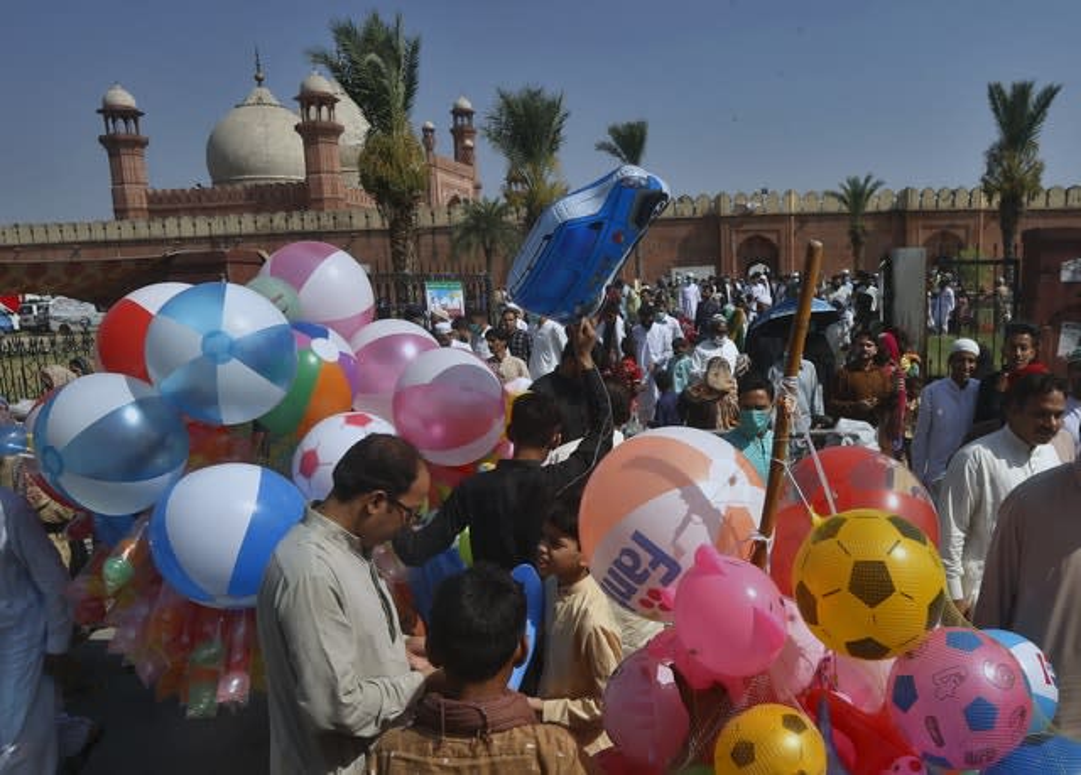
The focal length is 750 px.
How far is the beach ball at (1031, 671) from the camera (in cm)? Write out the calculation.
Opposite edges: (1002, 629), (1047, 732)
Actual size ≈ 26.8 cm
Size in pixels = √((1047 - 1002)² + (732 - 629)²) = 112 px
Depth = focal length · actual size / size in pixels = 750 · 26.8 / 112 = 179.5 cm
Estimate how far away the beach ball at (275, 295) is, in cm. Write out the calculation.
Opposite edges: (252, 279), (300, 317)
Actual size ≈ 32.0 cm
Size in pixels = √((300 - 252)² + (317 - 279)²) = 61 px
Depth = focal length · actual size / size in pixels = 750 · 32.0 / 61 = 393.4 cm
